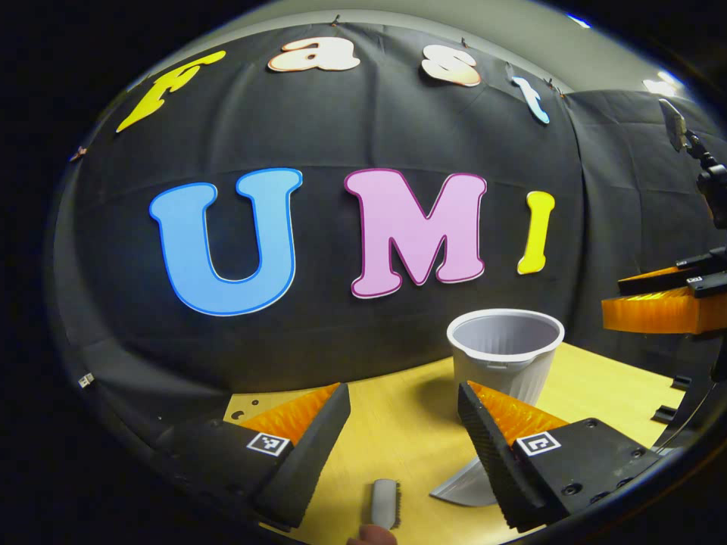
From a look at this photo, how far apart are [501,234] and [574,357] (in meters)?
0.537

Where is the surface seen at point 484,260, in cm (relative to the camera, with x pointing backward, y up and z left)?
(-57.8, 3.9, -31.5)

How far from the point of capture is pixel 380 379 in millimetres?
625

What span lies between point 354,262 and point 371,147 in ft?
0.905

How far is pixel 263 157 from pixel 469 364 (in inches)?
22.05

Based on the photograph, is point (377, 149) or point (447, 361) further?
point (447, 361)

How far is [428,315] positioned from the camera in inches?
22.65

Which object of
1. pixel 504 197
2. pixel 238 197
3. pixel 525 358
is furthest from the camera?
pixel 504 197

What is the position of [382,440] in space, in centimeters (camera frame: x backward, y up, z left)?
(-39.6, -40.0, -2.2)

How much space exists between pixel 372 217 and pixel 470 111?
439 millimetres

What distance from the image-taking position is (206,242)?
401mm

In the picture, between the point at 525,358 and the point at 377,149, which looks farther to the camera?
the point at 377,149

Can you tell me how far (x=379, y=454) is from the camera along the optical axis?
35.4 centimetres

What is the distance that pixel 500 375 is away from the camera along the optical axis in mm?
299

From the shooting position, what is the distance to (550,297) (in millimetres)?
693

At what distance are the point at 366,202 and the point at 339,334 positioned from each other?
328mm

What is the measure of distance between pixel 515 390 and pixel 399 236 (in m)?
0.409

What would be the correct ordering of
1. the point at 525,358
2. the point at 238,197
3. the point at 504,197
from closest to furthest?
1. the point at 525,358
2. the point at 238,197
3. the point at 504,197

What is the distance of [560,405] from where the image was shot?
13.84 inches

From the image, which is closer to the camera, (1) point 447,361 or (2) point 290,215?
(2) point 290,215

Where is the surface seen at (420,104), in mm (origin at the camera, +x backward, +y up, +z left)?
(-427, 451, -110)

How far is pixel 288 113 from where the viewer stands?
373mm

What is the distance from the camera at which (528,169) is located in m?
0.551
